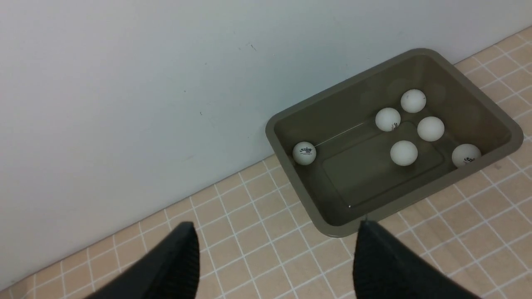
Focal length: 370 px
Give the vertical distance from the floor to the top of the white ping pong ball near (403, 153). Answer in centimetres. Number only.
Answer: 3.6
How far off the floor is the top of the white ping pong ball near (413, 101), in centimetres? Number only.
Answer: 3.9
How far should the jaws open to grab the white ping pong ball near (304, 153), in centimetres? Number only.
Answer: 3.9
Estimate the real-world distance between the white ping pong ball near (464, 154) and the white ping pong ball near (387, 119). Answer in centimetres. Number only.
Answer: 12.6
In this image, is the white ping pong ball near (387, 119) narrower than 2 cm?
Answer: no
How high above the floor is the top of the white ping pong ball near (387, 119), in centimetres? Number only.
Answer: 3.6
